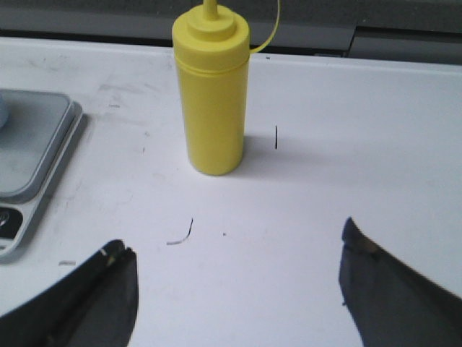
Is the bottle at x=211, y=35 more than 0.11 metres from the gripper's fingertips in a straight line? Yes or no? yes
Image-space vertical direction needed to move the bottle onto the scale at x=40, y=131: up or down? down
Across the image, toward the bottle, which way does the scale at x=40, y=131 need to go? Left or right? right
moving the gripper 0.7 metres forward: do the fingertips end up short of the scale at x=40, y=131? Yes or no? no
